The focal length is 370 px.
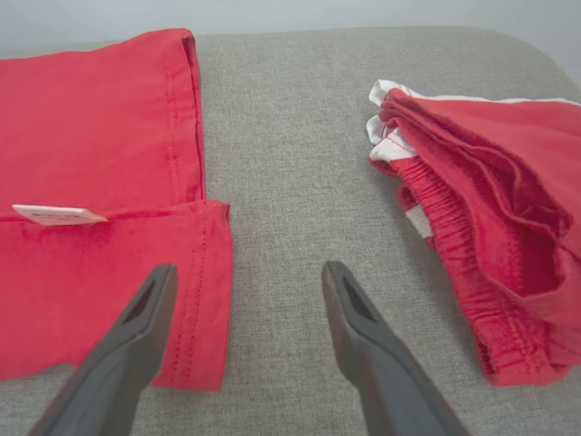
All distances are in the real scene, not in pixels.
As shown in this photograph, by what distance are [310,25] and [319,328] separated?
423 millimetres

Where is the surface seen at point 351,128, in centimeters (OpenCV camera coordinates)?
(3.6, -5.4, 23.3)

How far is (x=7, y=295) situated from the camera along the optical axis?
0.474 ft

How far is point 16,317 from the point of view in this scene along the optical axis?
0.454 feet

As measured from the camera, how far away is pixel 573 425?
0.141 m

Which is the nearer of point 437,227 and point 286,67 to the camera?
point 437,227

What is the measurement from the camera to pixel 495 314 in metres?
0.138

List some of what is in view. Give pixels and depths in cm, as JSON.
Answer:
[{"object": "hem", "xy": [201, 289], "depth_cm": 15.0}]

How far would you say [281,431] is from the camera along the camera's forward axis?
0.127m

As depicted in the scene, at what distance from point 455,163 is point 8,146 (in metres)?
0.234

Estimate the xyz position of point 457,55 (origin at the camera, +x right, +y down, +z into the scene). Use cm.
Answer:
(13.3, -13.0, 31.9)

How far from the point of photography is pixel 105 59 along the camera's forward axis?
25.5cm

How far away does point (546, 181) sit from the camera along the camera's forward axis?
122 millimetres

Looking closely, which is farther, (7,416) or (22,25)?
(22,25)

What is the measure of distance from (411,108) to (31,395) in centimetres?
20.9

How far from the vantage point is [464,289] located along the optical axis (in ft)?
0.460

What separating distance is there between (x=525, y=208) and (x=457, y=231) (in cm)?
2.2

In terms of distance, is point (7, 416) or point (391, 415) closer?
point (391, 415)
